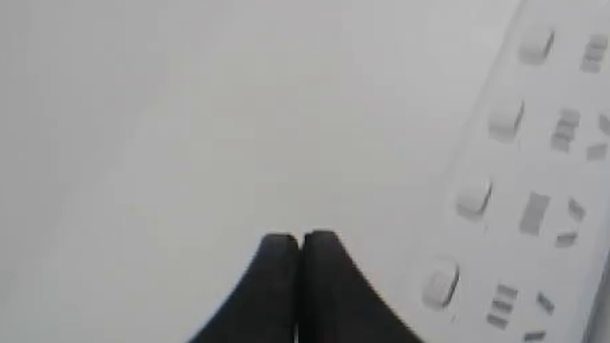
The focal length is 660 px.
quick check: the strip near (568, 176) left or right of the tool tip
Right
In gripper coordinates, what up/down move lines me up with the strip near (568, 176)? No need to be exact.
Down by 4 centimeters
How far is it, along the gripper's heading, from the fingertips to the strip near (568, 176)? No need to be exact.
16 centimeters
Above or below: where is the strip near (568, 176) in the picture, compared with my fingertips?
Above
